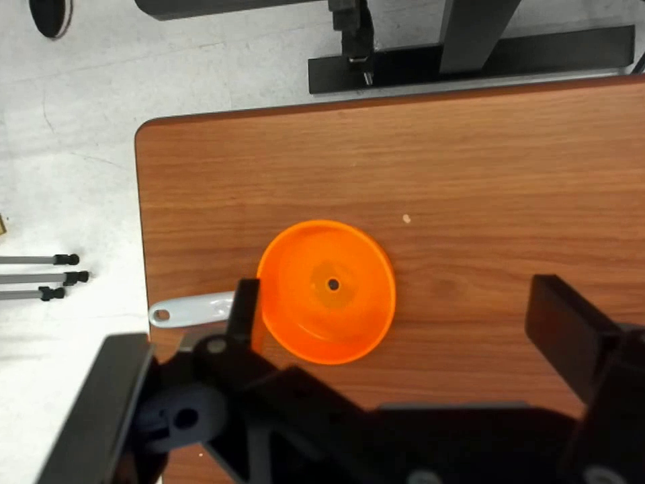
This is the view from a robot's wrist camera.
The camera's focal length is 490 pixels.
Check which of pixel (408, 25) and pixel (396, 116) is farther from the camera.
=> pixel (408, 25)
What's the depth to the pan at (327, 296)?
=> about 33.4cm
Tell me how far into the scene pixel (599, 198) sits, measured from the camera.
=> about 30.1cm
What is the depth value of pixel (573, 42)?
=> about 95.7cm
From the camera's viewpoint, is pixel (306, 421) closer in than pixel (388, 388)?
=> yep
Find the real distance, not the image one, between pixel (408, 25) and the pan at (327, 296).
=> about 85.9cm
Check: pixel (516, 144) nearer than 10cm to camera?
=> nope
